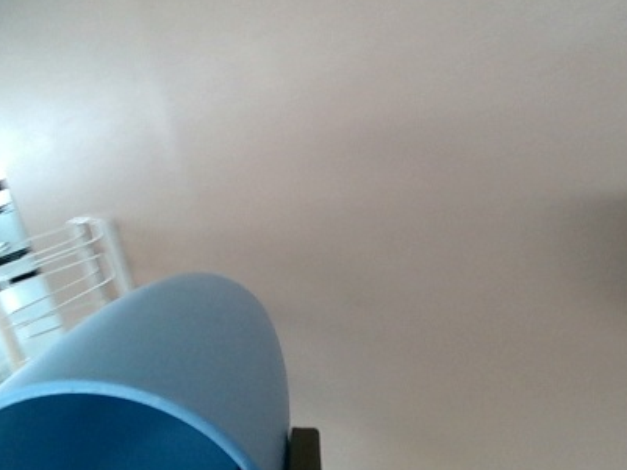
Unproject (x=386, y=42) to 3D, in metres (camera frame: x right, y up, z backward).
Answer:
(0.049, 0.128, -0.403)

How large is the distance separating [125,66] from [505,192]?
1.621 feet

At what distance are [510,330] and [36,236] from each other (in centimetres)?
109.5

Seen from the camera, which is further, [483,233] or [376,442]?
[376,442]

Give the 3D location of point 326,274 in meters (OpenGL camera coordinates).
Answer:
(0.011, -0.035, -0.543)

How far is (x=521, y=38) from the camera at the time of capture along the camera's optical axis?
0.330 m

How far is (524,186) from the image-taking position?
1.182 ft

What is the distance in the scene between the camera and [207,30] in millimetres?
553

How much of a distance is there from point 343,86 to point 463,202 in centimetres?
12.6

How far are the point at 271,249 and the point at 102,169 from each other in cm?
37.9

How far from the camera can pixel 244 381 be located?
0.478 ft

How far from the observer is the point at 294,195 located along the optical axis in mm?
538

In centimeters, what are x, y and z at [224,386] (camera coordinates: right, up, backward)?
(-2.0, -3.4, -13.7)

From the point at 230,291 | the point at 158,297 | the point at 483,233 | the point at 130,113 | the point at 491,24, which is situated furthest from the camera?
the point at 130,113

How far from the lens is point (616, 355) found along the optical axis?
34.9cm

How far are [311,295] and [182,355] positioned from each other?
43.4 centimetres

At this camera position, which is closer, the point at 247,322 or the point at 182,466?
the point at 247,322

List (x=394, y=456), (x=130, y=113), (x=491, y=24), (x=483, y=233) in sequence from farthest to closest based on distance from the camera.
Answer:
(x=130, y=113), (x=394, y=456), (x=483, y=233), (x=491, y=24)

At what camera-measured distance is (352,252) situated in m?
0.505

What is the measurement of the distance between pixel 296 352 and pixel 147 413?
42.6 cm

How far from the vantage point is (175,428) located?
0.694 feet

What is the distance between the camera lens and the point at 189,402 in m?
0.123

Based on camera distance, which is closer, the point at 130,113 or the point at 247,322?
the point at 247,322
